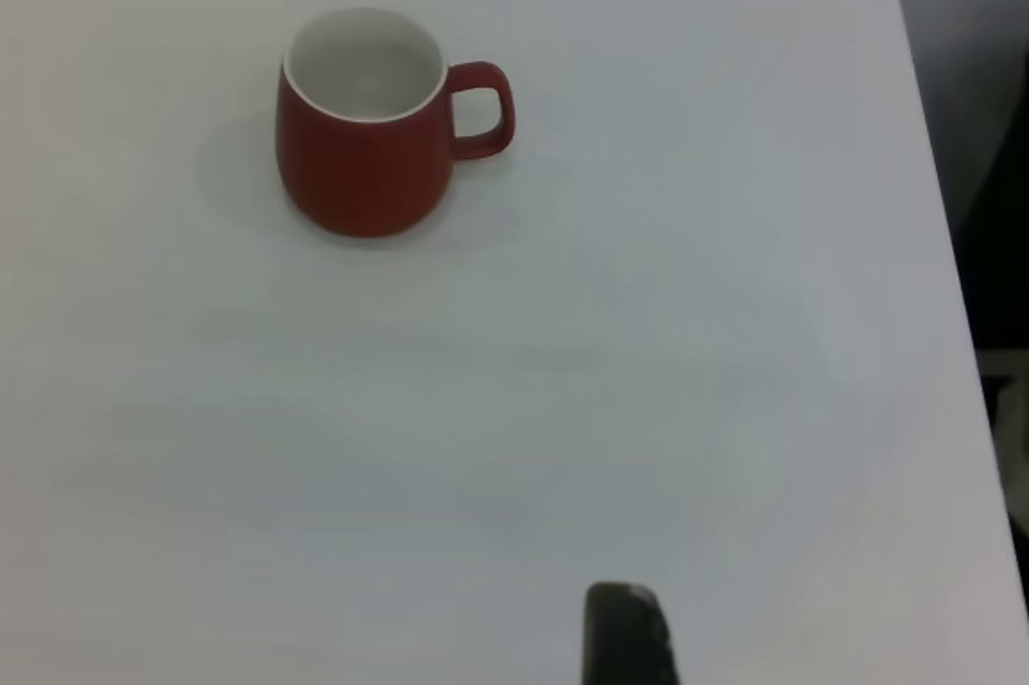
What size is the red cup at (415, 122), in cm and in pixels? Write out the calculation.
True size ≈ 12.9 cm
Edges: (276, 122), (513, 122)
Size in pixels = 513 − 276 = 237 px
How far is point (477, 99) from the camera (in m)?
0.62
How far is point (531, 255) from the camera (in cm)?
56.9
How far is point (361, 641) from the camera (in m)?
0.46
